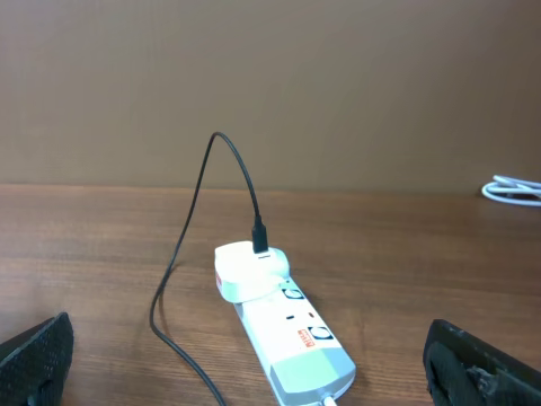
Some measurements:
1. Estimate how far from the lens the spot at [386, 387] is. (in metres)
0.295 metres.
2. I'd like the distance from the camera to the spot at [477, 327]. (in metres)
0.357 metres.
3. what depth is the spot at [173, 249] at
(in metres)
0.470 metres.
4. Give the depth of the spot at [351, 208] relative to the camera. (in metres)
0.586 metres.
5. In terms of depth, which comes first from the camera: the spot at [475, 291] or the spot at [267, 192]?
The spot at [475, 291].
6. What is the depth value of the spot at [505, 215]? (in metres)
0.568 metres.
